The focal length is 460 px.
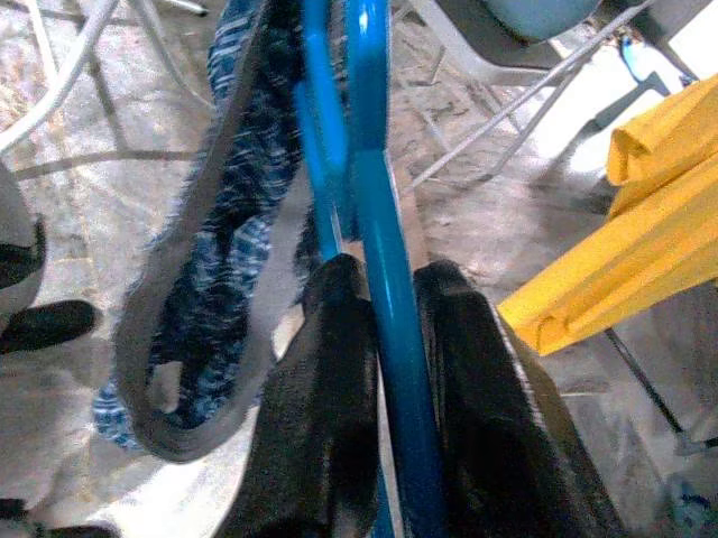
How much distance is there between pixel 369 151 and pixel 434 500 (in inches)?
2.33

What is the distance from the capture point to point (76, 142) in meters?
0.86

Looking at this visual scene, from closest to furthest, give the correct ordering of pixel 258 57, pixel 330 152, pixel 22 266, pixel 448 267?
pixel 448 267
pixel 330 152
pixel 258 57
pixel 22 266

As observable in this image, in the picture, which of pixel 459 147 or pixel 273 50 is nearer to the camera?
pixel 273 50

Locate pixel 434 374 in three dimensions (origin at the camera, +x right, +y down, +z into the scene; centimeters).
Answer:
(1.2, 1.8, 7.2)

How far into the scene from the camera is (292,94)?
0.480ft

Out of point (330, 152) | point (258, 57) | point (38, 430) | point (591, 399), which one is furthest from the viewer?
point (591, 399)

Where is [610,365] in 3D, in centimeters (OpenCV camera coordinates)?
(59.0, 24.9, 105.2)

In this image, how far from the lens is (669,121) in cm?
54.9

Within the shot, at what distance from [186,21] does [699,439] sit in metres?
1.57

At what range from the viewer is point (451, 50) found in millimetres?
871

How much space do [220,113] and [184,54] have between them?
1097 mm

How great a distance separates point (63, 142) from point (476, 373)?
3.304 feet

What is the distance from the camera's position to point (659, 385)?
3.513 feet

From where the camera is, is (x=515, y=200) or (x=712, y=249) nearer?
(x=712, y=249)

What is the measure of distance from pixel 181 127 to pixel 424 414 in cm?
101.8

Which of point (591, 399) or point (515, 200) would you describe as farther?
point (515, 200)

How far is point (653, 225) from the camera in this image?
0.64 metres

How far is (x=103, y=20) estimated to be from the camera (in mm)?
691

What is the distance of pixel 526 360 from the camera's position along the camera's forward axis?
2.56 inches

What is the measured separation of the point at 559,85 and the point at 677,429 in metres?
0.81

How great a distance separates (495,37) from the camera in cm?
89.7

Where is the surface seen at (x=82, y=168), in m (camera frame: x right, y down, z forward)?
(-0.521, -0.172, 0.842)
